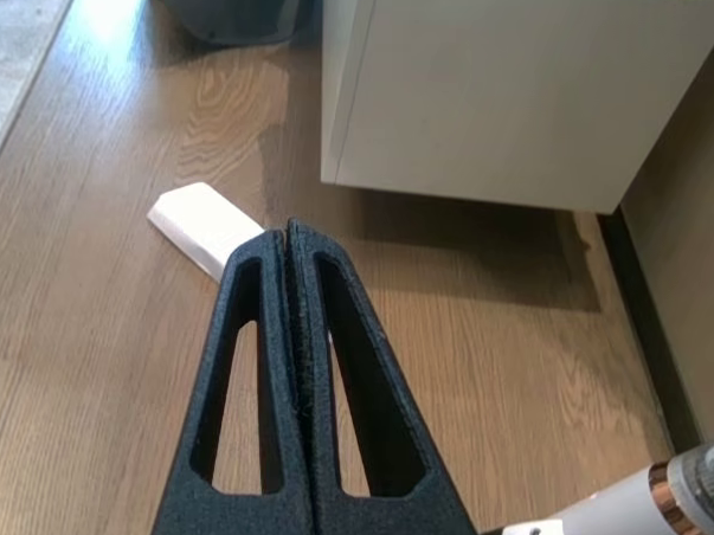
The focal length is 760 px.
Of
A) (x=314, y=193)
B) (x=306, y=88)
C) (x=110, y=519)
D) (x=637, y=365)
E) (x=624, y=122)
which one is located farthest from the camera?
(x=306, y=88)

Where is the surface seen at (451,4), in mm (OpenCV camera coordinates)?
(91, -270, 814)

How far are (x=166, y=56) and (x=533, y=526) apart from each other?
97.3 centimetres

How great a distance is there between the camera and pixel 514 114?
3.019 ft

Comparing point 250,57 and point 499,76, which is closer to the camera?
point 499,76

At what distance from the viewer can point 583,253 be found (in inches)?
45.51

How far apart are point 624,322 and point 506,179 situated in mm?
262

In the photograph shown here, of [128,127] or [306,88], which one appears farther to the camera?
[306,88]

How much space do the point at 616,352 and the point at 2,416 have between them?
2.483ft

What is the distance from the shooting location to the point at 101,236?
3.229 feet

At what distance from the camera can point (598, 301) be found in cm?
109.8

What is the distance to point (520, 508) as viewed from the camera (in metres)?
0.848

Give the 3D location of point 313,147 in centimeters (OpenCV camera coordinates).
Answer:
(-7.5, -18.8, 120.3)

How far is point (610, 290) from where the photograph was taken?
3.653 feet

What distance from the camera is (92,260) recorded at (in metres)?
0.953

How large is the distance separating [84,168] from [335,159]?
0.383 m

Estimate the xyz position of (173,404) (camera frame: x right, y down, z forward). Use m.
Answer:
(-0.215, 0.158, 0.864)

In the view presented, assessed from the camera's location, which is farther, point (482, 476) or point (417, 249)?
point (417, 249)

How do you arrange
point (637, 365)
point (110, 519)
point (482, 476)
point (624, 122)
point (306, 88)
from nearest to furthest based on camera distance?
point (110, 519)
point (482, 476)
point (624, 122)
point (637, 365)
point (306, 88)

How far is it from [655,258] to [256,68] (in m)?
0.700

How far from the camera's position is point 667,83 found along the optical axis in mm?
908

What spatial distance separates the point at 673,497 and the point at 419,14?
511mm

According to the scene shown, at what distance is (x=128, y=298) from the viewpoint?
925 millimetres
